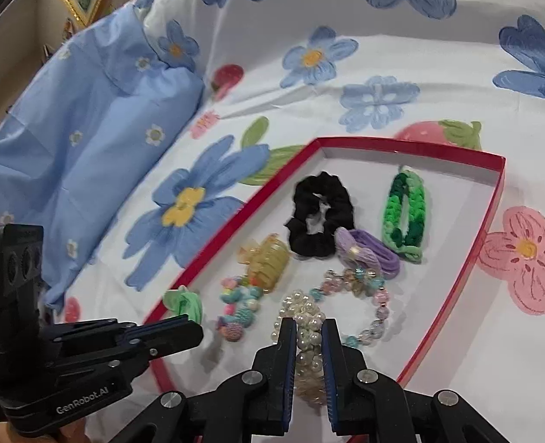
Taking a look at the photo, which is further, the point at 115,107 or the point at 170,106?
the point at 115,107

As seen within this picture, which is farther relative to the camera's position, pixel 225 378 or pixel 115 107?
pixel 115 107

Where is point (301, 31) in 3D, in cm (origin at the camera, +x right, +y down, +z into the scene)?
(3.8, -34.5, 38.7)

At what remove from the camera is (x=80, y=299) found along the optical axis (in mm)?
391

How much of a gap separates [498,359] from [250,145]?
1.260 feet

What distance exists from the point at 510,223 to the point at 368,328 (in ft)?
0.419

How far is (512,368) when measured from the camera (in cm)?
7.8

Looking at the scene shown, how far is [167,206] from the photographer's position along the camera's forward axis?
0.417 m

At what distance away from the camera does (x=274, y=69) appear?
453 mm

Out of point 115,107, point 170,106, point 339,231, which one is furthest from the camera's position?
point 115,107

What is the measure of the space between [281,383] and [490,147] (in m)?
0.241

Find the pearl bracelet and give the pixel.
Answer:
(307, 337)

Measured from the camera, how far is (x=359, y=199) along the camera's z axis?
0.225 m

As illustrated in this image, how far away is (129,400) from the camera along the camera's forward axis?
165mm

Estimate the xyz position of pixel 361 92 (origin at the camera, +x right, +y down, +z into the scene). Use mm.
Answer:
(113, -179, 318)

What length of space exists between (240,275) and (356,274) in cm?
11.4

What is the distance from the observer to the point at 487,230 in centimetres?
13.3

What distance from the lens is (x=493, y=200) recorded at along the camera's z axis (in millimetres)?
123
